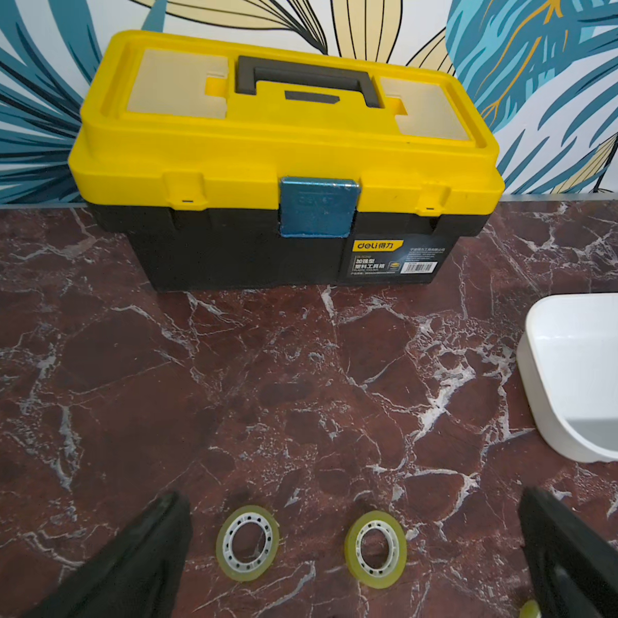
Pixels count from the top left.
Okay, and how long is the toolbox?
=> 0.346 meters.
